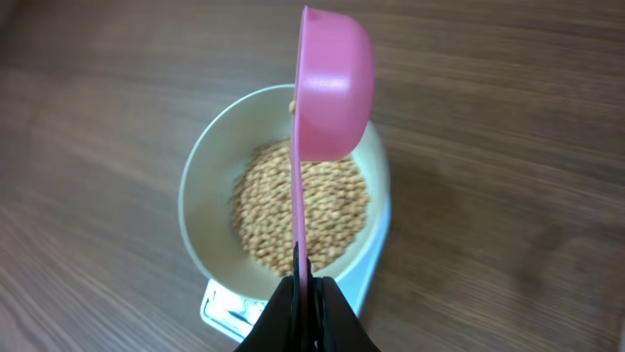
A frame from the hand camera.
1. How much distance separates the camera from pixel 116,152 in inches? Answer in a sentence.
It's 18 inches away.
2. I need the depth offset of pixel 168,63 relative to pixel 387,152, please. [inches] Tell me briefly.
Roughly 6 inches farther from the camera.
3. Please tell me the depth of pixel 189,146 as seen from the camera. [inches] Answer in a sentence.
The depth is 16 inches.
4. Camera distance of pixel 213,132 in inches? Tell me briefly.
11 inches or so.
